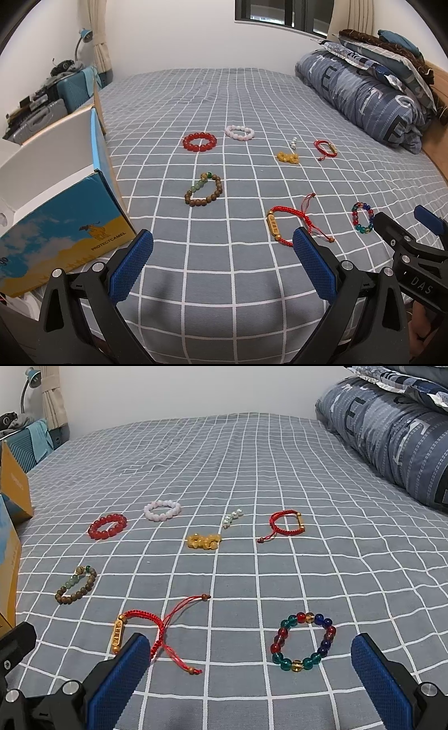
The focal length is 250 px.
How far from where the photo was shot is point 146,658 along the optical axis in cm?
10.4

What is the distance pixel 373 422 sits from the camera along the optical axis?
570 millimetres

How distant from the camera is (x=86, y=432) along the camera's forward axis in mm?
1191

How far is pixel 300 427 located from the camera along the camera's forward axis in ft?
3.148

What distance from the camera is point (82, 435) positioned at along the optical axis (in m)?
1.157

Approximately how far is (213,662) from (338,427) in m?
0.986

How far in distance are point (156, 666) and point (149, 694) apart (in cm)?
2.8

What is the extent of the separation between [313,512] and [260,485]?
16.3cm

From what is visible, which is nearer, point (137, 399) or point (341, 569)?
point (341, 569)

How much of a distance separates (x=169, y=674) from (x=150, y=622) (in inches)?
2.48

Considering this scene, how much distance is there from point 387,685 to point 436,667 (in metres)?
0.176

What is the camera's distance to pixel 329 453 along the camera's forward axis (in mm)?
775

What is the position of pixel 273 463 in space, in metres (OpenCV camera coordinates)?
(0.139, -0.249, 0.675)

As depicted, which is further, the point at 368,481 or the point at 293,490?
the point at 368,481

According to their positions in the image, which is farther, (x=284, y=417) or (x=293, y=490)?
(x=284, y=417)

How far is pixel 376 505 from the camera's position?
42.1cm

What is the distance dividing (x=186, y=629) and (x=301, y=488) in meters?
0.402

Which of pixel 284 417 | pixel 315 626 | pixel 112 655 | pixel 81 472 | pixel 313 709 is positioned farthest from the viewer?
pixel 284 417

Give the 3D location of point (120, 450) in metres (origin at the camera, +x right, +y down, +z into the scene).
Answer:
(-0.439, -0.408, 0.911)

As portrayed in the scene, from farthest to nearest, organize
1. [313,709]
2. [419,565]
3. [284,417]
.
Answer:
[284,417], [419,565], [313,709]

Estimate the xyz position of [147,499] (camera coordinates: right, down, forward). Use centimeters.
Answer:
(-16.0, -10.3, 49.4)

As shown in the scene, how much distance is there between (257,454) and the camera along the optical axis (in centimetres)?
74.7

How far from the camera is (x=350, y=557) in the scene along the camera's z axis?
0.297 m
